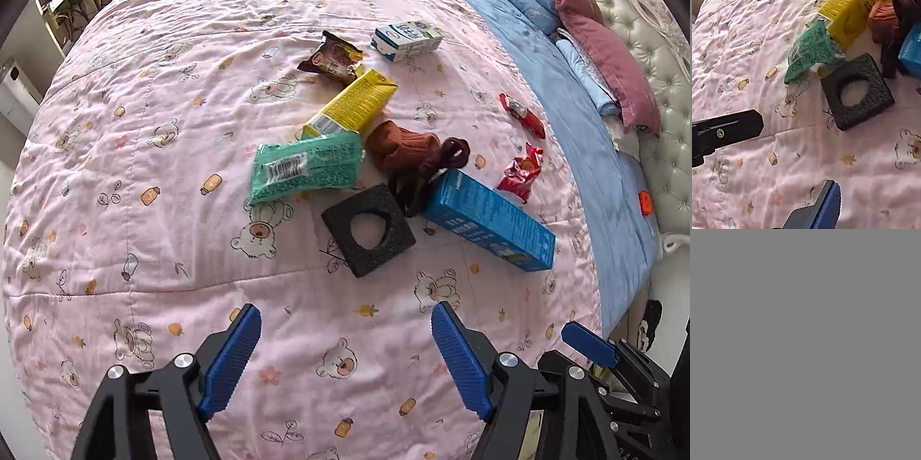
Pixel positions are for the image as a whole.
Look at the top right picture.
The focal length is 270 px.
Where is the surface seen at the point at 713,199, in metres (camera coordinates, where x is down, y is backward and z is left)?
(0.132, -0.404, 0.159)

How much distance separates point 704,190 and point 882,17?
1.249ft

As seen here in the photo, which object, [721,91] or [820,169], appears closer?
[820,169]

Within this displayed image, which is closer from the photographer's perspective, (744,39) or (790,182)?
(790,182)

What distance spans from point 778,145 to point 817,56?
0.419 feet

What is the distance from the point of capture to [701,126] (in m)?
0.145

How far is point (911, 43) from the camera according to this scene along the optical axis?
23.2cm

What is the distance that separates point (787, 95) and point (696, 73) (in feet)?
1.060

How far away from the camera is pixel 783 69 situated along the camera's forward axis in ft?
1.283

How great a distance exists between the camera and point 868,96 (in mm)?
275

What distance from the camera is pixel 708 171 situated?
17.03 inches

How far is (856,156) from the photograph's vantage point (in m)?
0.278

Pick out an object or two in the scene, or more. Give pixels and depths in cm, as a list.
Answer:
- yellow carton (860, 2): 30.3 cm

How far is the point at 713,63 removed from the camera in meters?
0.540

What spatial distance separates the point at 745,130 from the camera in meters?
0.179

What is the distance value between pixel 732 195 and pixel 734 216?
1.19 inches

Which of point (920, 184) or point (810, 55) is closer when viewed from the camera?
point (920, 184)

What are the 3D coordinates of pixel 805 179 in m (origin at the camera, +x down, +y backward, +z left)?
(0.075, -0.308, 0.004)
